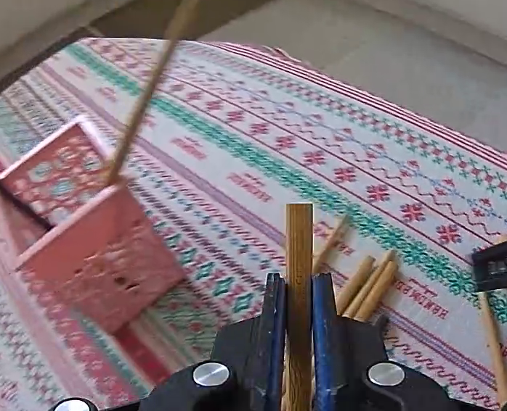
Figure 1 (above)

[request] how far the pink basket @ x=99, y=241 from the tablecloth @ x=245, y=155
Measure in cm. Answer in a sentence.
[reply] The real-world distance between the pink basket @ x=99, y=241 and the tablecloth @ x=245, y=155 is approximately 16 centimetres.
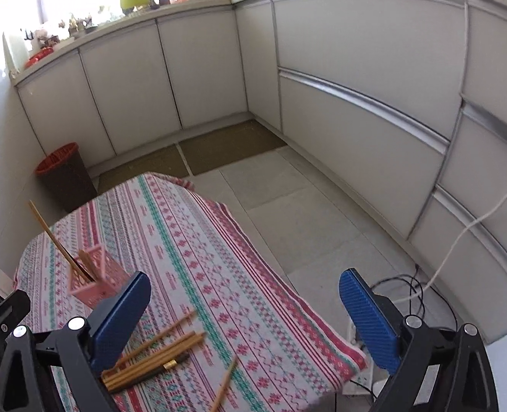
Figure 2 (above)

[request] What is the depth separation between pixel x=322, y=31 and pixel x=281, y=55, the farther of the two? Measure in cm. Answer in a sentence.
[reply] Along the optical axis, pixel x=281, y=55 is offset behind pixel x=322, y=31 by 25 centimetres.
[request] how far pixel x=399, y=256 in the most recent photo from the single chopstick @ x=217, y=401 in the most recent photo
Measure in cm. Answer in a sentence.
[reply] Taking depth into account, pixel x=399, y=256 in the most recent photo and the single chopstick @ x=217, y=401 in the most recent photo are 66 centimetres apart.
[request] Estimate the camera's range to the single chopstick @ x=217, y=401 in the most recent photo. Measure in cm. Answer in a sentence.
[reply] The single chopstick @ x=217, y=401 in the most recent photo appears at a camera distance of 23 centimetres.
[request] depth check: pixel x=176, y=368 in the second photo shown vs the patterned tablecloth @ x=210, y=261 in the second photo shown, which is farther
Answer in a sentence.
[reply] Between pixel x=176, y=368 in the second photo shown and the patterned tablecloth @ x=210, y=261 in the second photo shown, the one lying at greater depth is the patterned tablecloth @ x=210, y=261 in the second photo shown.
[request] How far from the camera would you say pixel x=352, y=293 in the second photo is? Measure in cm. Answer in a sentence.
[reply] Pixel x=352, y=293 in the second photo has a depth from the camera of 10 centimetres.
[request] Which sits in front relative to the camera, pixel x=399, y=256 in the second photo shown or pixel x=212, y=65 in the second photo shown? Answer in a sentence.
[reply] Comparing pixel x=399, y=256 in the second photo shown and pixel x=212, y=65 in the second photo shown, the smaller distance from the camera belongs to pixel x=399, y=256 in the second photo shown.
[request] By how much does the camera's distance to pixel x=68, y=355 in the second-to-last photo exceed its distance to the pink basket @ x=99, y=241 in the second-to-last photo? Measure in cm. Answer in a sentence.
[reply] Behind the pink basket @ x=99, y=241 in the second-to-last photo, at a greater camera distance, sits pixel x=68, y=355 in the second-to-last photo, by 5 centimetres.
